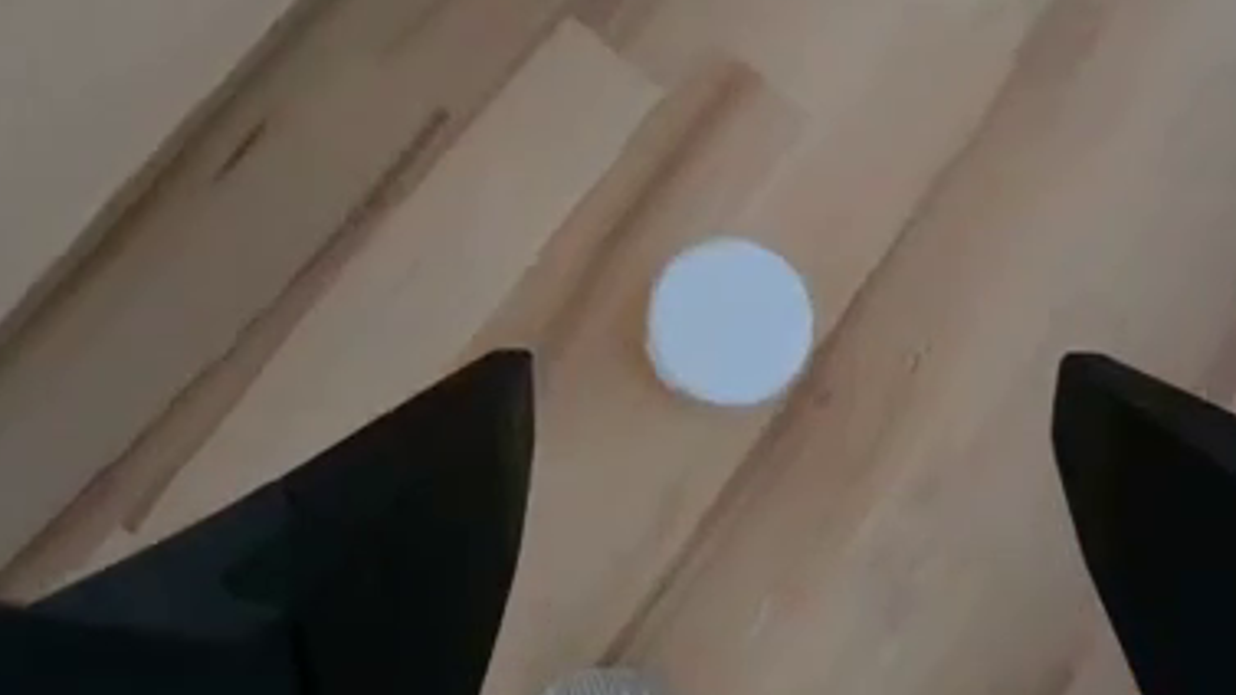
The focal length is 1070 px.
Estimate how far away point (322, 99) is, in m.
0.333
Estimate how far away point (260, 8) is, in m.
0.290
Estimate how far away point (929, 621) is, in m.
0.355
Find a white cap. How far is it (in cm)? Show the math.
Location: (732, 322)
Edge pixels: (731, 237), (731, 404)
Size in pixels = 404 − 237 = 167 px
Actual size ≈ 4.5 cm
Distance = focal length × actual size ÷ size in pixels = 1070 × 4.5 ÷ 167 = 28.8 cm
